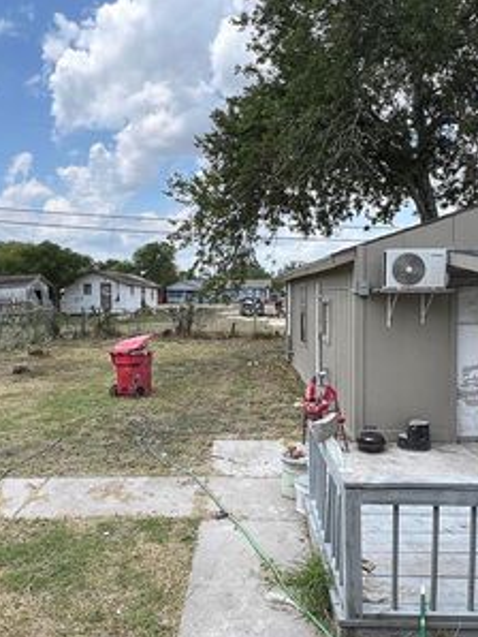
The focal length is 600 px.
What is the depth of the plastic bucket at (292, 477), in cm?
514.5
